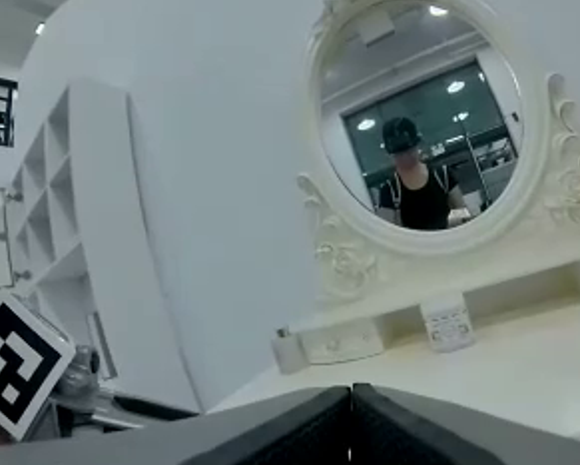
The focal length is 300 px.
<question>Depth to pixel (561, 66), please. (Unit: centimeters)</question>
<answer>About 39.7 centimeters.</answer>
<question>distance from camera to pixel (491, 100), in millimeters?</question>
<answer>About 499 millimeters.</answer>
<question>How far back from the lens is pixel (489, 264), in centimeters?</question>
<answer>About 48.9 centimeters.</answer>
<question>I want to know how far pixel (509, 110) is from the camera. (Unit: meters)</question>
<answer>About 0.479 meters.</answer>
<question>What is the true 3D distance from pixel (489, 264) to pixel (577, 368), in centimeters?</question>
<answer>About 29.9 centimeters.</answer>
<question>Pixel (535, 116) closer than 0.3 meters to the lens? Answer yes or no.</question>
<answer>No.</answer>
